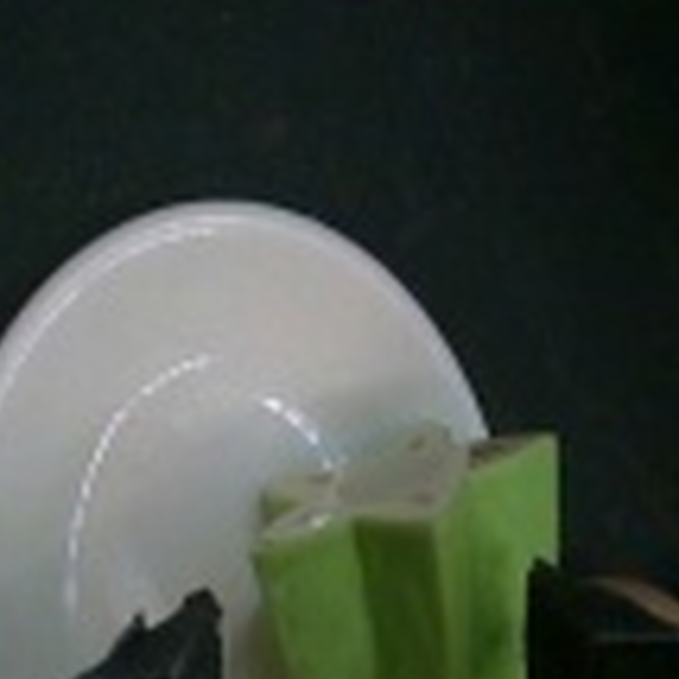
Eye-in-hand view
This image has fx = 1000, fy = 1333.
Q: Compared with the white plate at (117, 498), is the spot at (320, 123) closer to the camera?
(1) Yes
(2) No
A: (2)
Q: I need to know: is the spot at (22, 339) over 7 centimetres from the camera?
(1) No
(2) Yes
A: (2)
Q: Is the spot at (79, 415) less than 40 centimetres out from the lens?
(1) Yes
(2) No
A: (1)
Q: distance from camera to the spot at (333, 542)?
(1) 13 centimetres
(2) 60 centimetres
(3) 28 centimetres
(4) 129 centimetres
A: (1)
Q: Based on this photo, what's the distance between the white plate at (117, 498) and the spot at (79, 415)? Roughly is fine.
A: 1 centimetre.
Q: What distance separates the spot at (333, 542) from the spot at (22, 339)?
(1) 4 centimetres
(2) 6 centimetres
(3) 3 centimetres
A: (2)
Q: distance from camera to the spot at (536, 206)?
(1) 21 centimetres
(2) 40 centimetres
(3) 12 centimetres
(4) 73 centimetres
A: (1)
